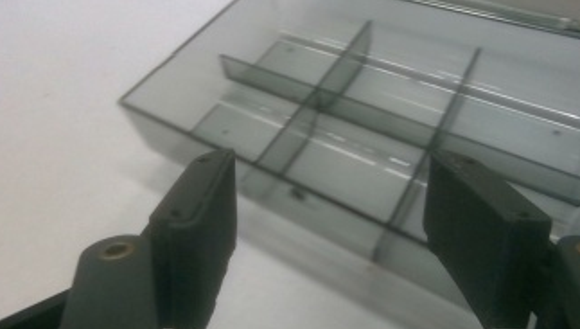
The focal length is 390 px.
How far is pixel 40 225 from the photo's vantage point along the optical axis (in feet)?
0.62

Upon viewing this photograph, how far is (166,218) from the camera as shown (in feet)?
0.23

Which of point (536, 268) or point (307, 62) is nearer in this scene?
point (536, 268)

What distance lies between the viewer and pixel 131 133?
21.9 centimetres

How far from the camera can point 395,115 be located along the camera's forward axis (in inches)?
6.88

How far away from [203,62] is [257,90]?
0.107 feet

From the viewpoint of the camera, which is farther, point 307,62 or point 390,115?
point 307,62

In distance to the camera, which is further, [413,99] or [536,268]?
[413,99]

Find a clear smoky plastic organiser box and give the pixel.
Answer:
(383, 101)

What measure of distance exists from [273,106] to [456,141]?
0.10m

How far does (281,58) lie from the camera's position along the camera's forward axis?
0.24 m

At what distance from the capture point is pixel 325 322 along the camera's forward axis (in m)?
0.15

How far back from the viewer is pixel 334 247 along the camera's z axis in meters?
0.17

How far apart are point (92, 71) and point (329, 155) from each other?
175 millimetres

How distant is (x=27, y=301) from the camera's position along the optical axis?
0.554 feet

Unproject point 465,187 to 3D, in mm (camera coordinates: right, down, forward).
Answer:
(36, 5, 79)

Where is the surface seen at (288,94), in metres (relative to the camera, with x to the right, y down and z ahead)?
(-0.001, -0.037, 0.202)

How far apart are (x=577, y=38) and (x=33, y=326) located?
212 millimetres
